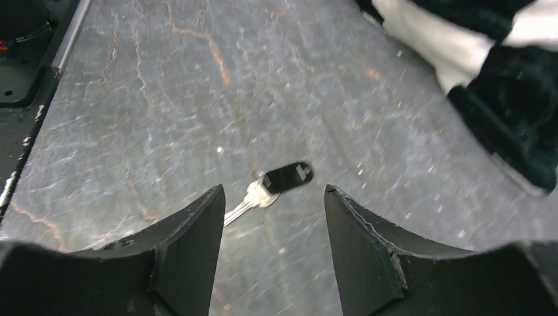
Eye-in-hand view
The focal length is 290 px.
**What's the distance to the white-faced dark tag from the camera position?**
About 25.3 centimetres

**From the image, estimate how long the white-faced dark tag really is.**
About 4.7 centimetres

